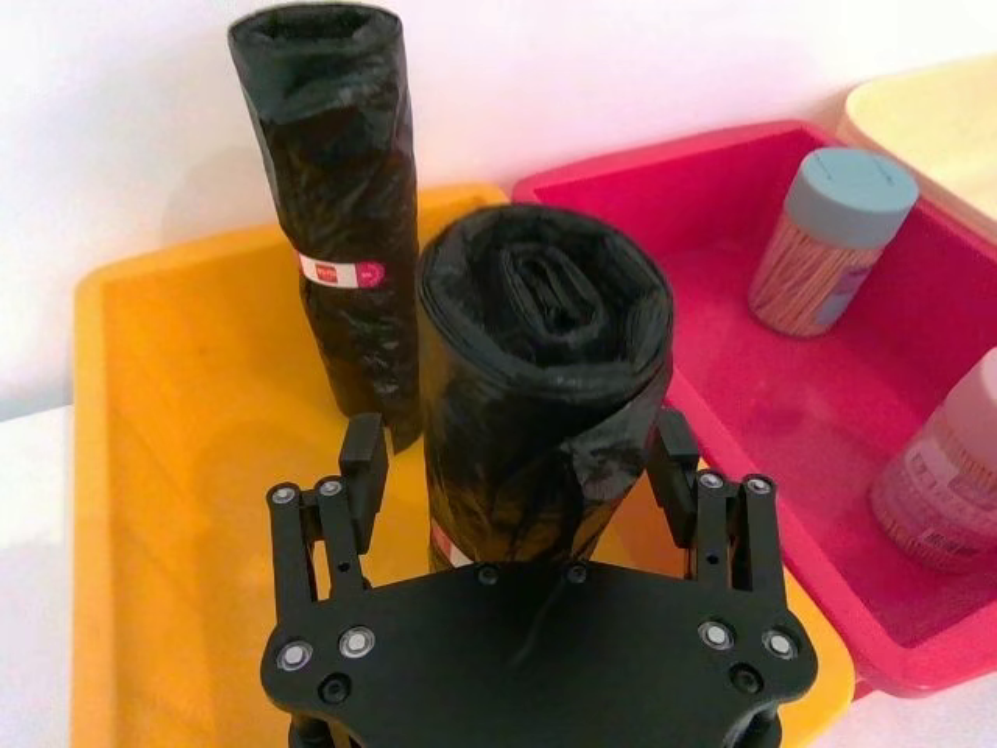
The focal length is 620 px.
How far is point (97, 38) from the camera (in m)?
0.209
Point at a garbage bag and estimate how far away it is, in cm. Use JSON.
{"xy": [538, 376], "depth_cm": 9.4}
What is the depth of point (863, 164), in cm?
28.4
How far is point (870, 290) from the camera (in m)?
0.319
